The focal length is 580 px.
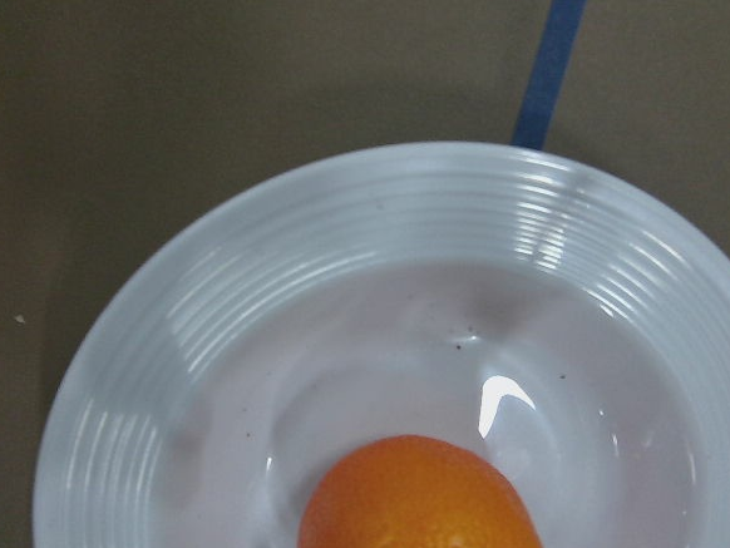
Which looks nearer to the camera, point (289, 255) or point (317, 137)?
point (289, 255)

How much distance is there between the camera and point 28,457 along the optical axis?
18.2cm

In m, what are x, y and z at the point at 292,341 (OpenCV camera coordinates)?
(-0.020, 0.019, 0.161)

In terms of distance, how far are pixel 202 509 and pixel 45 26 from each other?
0.142 metres

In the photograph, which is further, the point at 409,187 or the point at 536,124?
the point at 536,124

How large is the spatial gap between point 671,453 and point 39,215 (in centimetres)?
19.6

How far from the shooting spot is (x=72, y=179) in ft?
0.557

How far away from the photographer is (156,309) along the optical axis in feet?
0.469

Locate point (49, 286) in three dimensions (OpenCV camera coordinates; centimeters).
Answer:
(-9.4, 0.4, 17.4)

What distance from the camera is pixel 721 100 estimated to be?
180 millimetres

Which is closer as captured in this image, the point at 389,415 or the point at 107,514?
the point at 107,514

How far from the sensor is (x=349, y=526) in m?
0.144

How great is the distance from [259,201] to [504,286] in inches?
2.70

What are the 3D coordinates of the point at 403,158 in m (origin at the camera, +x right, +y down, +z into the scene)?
(0.009, -0.027, 0.139)

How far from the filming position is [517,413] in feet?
0.584

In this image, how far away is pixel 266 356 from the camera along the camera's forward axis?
15.9 centimetres

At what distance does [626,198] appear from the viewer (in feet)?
0.474

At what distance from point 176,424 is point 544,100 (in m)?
0.140

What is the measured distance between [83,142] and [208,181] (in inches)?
1.44

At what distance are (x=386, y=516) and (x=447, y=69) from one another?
0.124 metres

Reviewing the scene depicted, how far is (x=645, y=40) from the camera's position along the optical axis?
6.89 inches
